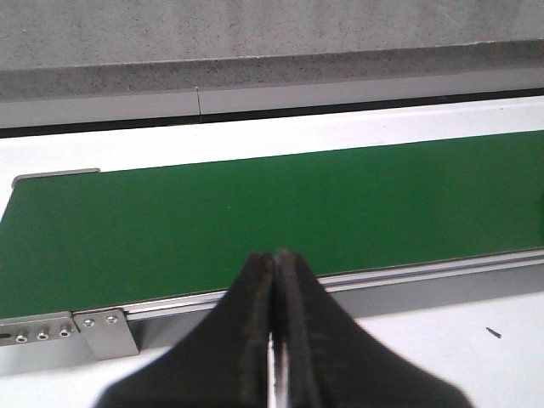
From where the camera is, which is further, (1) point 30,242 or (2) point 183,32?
(2) point 183,32

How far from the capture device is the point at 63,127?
56.1cm

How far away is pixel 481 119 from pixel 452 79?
0.07 m

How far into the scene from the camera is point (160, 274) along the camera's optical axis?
32.1 cm

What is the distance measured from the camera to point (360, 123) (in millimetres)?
586

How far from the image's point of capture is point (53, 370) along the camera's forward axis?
0.33 metres

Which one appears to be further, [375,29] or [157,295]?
[375,29]

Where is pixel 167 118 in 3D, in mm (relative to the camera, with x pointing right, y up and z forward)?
(-145, 92, 578)

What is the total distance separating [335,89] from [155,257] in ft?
1.20

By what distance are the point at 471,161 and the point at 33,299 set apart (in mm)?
404

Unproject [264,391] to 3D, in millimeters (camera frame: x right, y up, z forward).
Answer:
(-1, -32, 65)

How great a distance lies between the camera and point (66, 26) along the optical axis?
57.1 cm

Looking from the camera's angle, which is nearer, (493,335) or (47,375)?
(47,375)

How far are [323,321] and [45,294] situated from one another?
0.29 meters

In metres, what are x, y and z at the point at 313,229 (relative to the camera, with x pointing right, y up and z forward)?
(0.035, -0.038, 0.356)

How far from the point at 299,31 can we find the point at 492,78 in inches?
11.62

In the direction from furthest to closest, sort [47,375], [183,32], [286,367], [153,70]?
1. [183,32]
2. [153,70]
3. [47,375]
4. [286,367]

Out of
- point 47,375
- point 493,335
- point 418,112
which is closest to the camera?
point 47,375

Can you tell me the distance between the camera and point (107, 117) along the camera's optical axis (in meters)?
0.56

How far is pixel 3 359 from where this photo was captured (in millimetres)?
339

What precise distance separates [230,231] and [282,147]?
0.22 m

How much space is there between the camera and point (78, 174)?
1.312 feet

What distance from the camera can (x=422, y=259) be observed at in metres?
0.33
